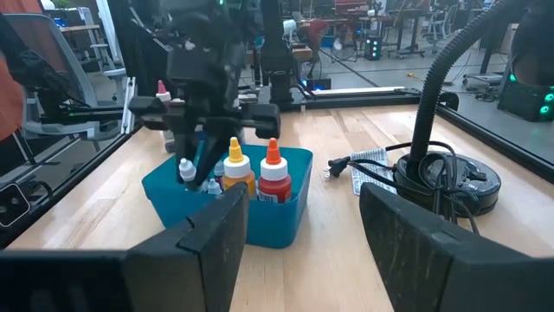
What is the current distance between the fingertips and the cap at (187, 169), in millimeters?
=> about 215 mm
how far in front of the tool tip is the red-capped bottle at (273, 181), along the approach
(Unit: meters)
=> about 0.150 m
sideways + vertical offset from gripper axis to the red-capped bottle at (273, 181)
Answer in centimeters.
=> left 1.6 cm / down 6.2 cm
